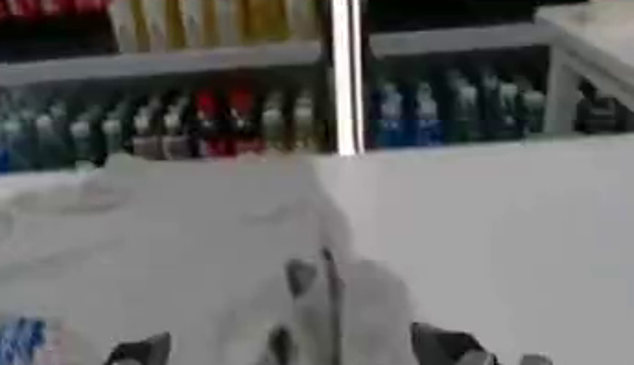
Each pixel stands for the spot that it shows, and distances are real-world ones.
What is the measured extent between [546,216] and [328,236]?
6.16 inches

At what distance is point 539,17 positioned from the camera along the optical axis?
3.473 ft

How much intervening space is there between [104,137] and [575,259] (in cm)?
117.4

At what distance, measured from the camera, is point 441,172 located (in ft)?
1.694

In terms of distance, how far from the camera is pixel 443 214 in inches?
17.83

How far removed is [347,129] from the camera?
1236mm

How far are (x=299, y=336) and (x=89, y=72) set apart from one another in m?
1.109

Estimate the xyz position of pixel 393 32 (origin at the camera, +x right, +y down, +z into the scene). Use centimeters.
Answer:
(14.7, -29.1, 122.1)

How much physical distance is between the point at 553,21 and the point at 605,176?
0.589 meters

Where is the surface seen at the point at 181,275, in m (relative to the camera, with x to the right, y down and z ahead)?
(-0.088, 0.060, 0.389)

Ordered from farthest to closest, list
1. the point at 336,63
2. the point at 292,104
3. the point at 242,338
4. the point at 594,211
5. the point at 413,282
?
1. the point at 292,104
2. the point at 336,63
3. the point at 594,211
4. the point at 413,282
5. the point at 242,338

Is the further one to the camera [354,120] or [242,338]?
[354,120]

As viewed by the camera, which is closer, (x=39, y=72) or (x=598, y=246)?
(x=598, y=246)

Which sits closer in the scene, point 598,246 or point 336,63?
point 598,246

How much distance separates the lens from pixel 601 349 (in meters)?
0.321

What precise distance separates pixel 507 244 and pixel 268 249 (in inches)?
6.34

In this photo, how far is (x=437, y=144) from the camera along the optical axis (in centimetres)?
132.5

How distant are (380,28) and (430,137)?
0.252 meters

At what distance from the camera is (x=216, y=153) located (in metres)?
1.348

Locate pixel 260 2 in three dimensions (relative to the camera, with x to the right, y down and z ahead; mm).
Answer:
(-115, -358, 1240)

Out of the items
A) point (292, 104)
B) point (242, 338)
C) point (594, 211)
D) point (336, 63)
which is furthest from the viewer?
point (292, 104)

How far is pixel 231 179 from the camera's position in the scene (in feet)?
1.707

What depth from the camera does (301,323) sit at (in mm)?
339
